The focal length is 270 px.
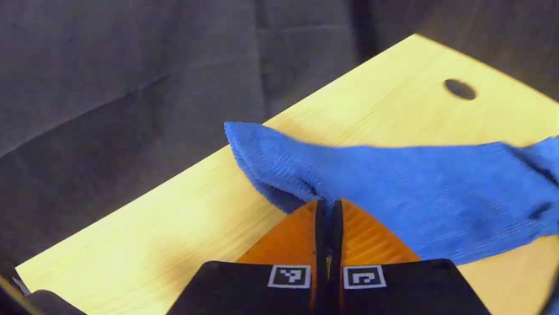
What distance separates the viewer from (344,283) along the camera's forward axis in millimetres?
76

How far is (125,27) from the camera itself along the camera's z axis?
0.395m

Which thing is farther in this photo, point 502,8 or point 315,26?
point 315,26

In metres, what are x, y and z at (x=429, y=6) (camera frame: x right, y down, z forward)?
(0.281, -0.319, 0.375)

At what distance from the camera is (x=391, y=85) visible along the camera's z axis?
344 mm

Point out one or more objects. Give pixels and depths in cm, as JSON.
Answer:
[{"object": "sleeve", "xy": [412, 194], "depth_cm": 22.5}]

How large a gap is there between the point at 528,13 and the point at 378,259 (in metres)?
0.487

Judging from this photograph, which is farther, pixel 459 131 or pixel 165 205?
pixel 459 131

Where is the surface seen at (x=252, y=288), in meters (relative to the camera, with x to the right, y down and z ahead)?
(-0.010, 0.047, 0.076)

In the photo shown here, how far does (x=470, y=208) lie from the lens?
200 millimetres

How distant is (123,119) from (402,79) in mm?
554

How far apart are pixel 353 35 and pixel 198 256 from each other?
24.92 inches

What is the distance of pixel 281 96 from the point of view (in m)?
0.722

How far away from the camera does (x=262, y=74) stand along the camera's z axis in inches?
25.66

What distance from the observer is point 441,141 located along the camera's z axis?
267 mm

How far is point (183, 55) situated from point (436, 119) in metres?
0.493

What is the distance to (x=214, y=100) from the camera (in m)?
0.624

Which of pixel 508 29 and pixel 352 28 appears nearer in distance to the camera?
pixel 508 29
